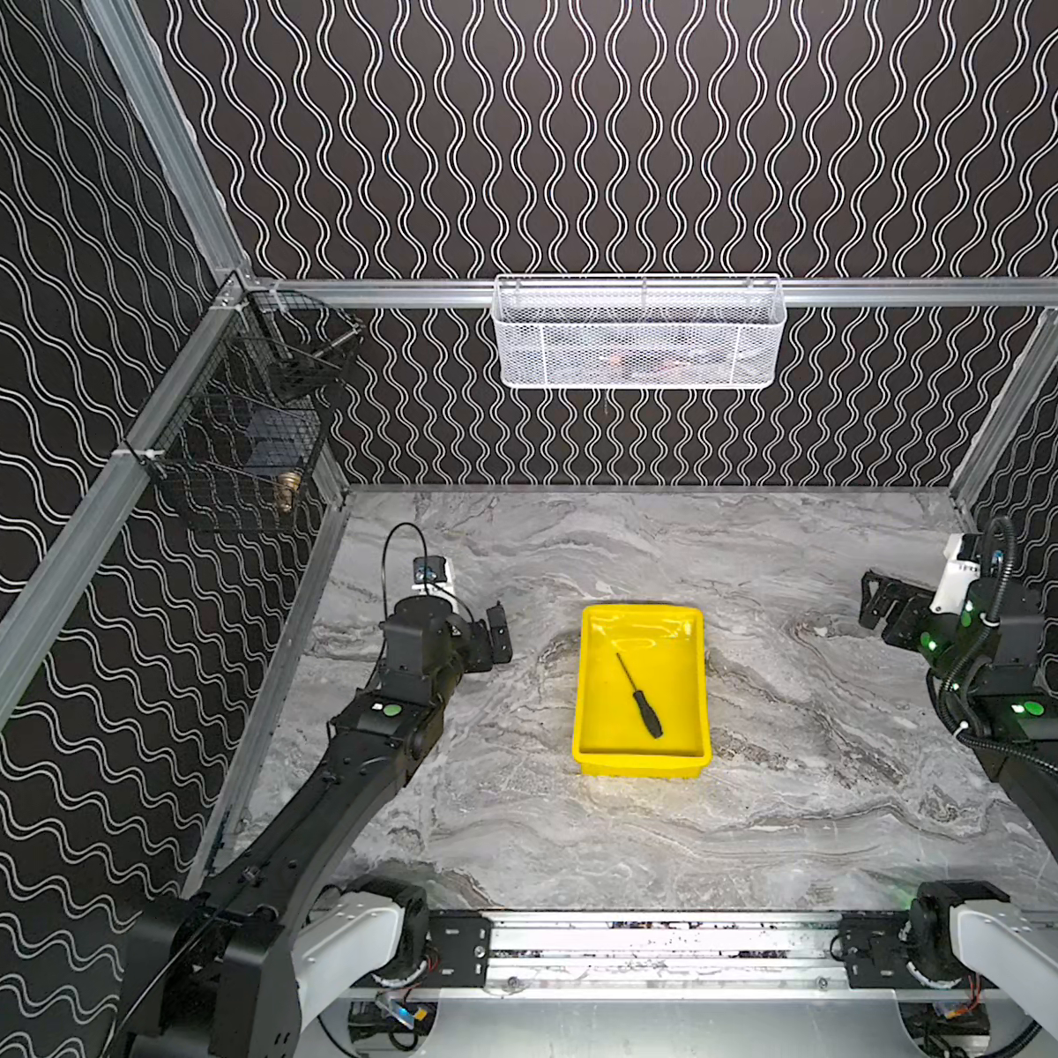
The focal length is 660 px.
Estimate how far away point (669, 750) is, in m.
0.910
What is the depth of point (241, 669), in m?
0.972
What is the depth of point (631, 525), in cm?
117.8
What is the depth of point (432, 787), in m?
0.884
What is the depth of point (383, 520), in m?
1.206
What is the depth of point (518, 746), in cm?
92.1
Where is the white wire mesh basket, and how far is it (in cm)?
(738, 342), 87.8 cm
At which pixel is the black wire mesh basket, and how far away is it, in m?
(238, 422), 0.961 m
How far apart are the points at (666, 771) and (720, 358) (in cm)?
59.7
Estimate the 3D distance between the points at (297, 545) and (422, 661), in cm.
63.9
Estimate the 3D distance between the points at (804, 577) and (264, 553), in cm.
87.1
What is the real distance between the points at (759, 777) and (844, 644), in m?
0.263
